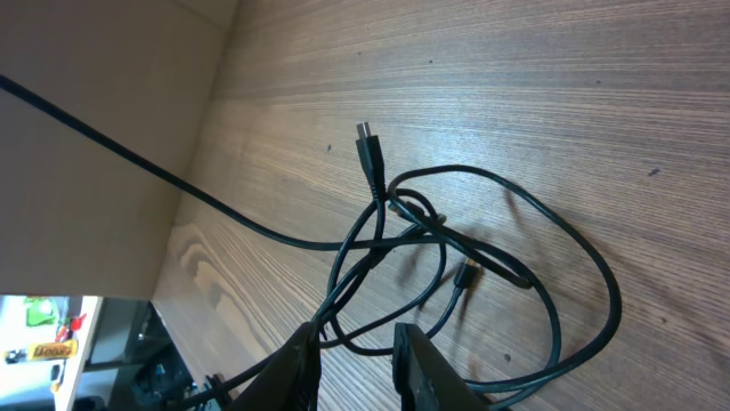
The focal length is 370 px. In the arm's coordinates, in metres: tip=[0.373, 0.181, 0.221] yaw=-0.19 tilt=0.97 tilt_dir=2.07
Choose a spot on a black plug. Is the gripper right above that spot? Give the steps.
Black plug: at (468, 272)
Where the gripper would land: (584, 318)
Gap right in the image ≈ -0.085 m
Gap up in the image ≈ 0.037 m
Image right, in the arm's axes = (cos(yaw), sin(yaw)) = (cos(-0.19), sin(-0.19)) = (0.982, -0.189)
Image up, in the arm's axes = (-sin(yaw), cos(yaw)) = (0.189, 0.982)
Move = gap right · image right + gap up · image up = -0.085 · (0.982, -0.189) + 0.037 · (0.189, 0.982) = (-0.076, 0.052) m
Goal = tip + move = (0.373, 0.181) + (-0.076, 0.052) = (0.297, 0.233) m
Distance to move = √((-0.076)² + 0.052²) = 0.092 m
Lined up (within 0.02 m)? 0.092 ≥ 0.02, so no
